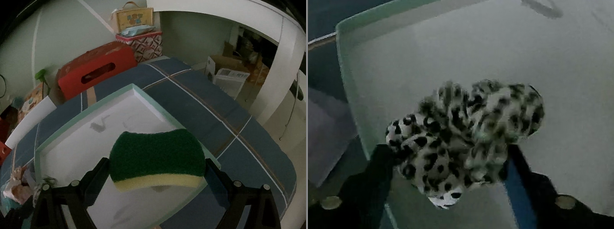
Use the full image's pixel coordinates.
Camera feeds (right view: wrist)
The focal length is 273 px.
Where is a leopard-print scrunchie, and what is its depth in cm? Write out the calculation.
Pixel: (467, 131)
Endpoints: (405, 179), (535, 89)
Size in pixels = √((535 - 405)² + (179 - 89)²) = 158 px
Real size ≈ 6.7 cm
Distance from the camera = focal length · real size / size in pixels = 273 · 6.7 / 158 = 11.6 cm
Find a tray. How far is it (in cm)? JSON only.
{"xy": [375, 14], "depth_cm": 20.4}
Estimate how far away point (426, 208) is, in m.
0.153
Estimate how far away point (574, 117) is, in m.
0.182
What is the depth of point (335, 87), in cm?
20.1
